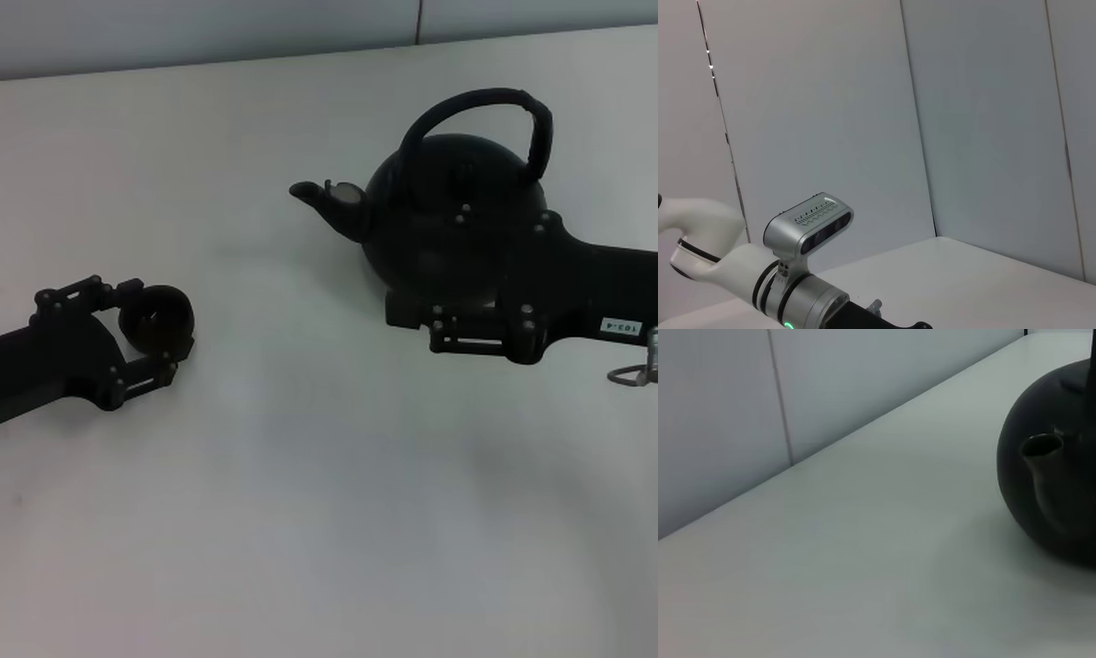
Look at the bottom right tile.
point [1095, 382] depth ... 0.298 m
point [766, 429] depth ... 0.505 m
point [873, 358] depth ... 0.591 m
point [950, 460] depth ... 0.493 m
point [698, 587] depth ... 0.375 m
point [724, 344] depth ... 0.461 m
